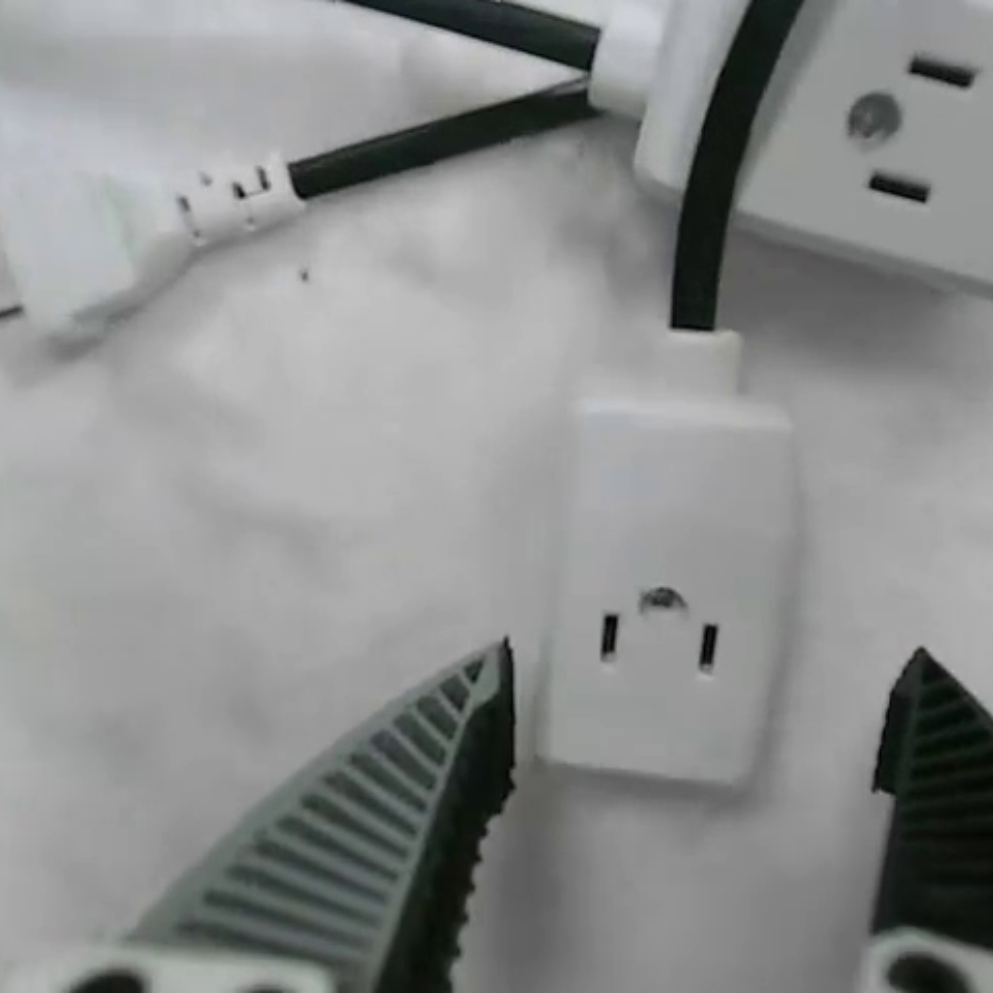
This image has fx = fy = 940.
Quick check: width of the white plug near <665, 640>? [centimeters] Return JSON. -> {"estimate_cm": 2.8}
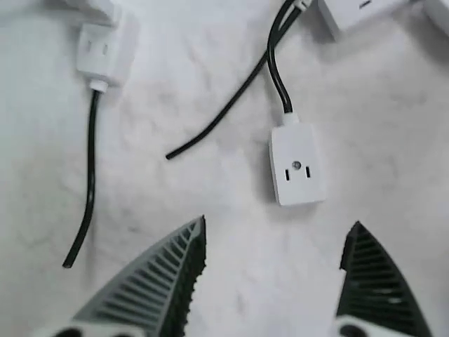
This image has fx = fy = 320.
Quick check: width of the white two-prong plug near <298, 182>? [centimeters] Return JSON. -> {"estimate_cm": 2.6}
